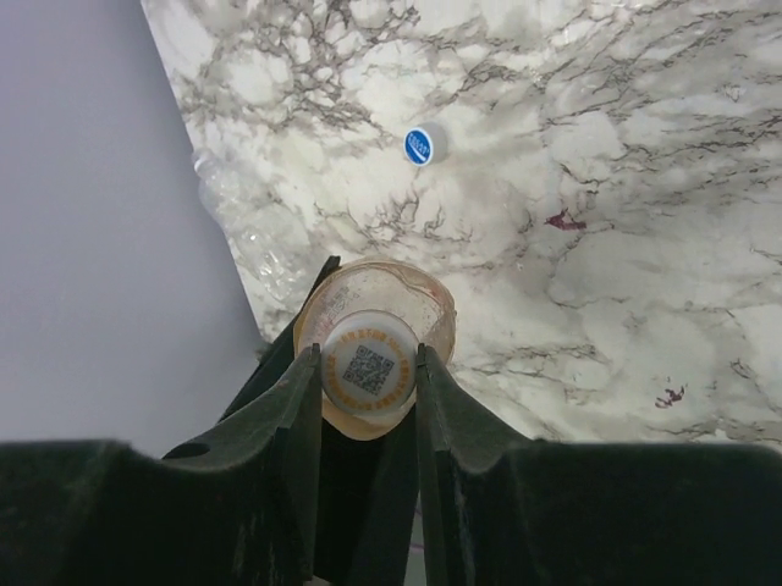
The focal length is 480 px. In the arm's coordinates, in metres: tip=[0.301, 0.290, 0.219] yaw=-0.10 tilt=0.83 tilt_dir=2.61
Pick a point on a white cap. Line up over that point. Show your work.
White cap: at (368, 363)
Spot straight below the gripper: (638, 193)
Error right in the picture ≈ 0.004 m
Error up in the picture ≈ 0.005 m, ignoring height (the point only appears below the landing spot because of the viewpoint)
Picture right, in the arm's axes = (cos(yaw), sin(yaw)) = (cos(-0.10), sin(-0.10)) = (0.995, -0.100)
Picture up, in the arm's axes = (-sin(yaw), cos(yaw)) = (0.100, 0.995)
Move = error right × picture right + error up × picture up = 0.004 × (0.995, -0.100) + 0.005 × (0.100, 0.995) = (0.004, 0.005) m
Goal = tip + move = (0.301, 0.290) + (0.004, 0.005) = (0.305, 0.295) m
Length of the move = √(0.004² + 0.005²) = 0.006 m
Lined up before moving (within 0.02 m)? 0.006 < 0.02, so yes
